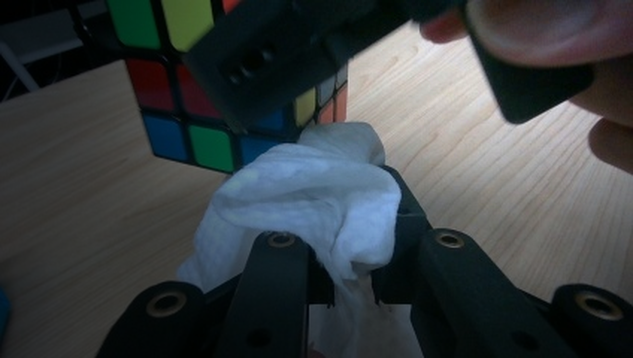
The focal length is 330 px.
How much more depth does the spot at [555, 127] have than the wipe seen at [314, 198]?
The spot at [555, 127] is farther by 14.5 centimetres.

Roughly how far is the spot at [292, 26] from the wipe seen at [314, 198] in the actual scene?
They're about 3.9 centimetres apart.

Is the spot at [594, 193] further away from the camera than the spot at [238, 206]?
Yes.

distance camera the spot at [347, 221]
Estimated at 7.7 centimetres.

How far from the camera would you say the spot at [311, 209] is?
About 7.9 centimetres.

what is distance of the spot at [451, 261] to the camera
6.6 centimetres, roughly.

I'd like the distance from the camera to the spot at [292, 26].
Roughly 6.1 centimetres from the viewpoint.

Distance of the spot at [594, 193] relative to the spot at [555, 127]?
They're about 6.3 centimetres apart.

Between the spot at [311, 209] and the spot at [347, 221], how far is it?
Roughly 0.9 centimetres in a straight line.

